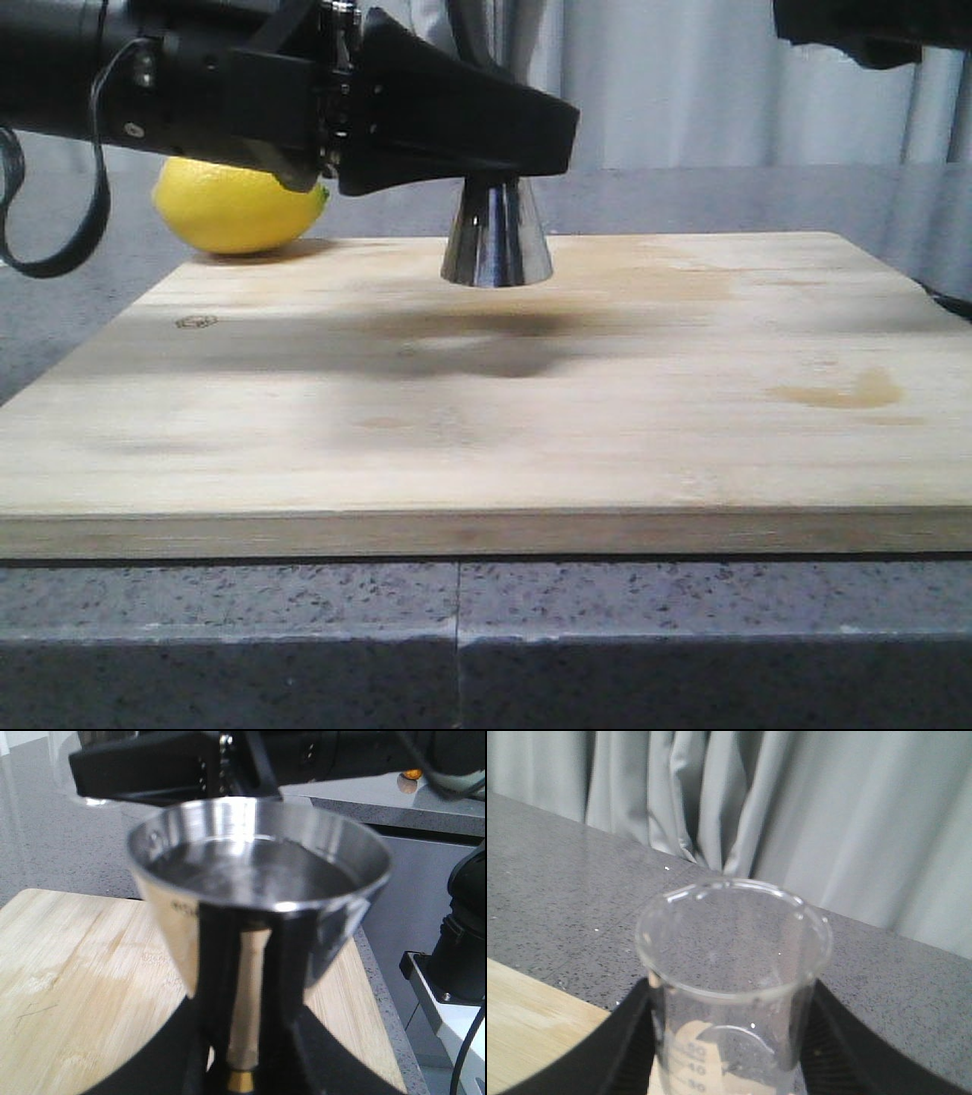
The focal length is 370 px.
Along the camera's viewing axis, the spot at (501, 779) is 64.0 centimeters out.
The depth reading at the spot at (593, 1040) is 7.9 centimeters.
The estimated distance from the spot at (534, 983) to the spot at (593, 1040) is 22.7 centimeters.
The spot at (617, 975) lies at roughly 32.4 centimeters from the camera.
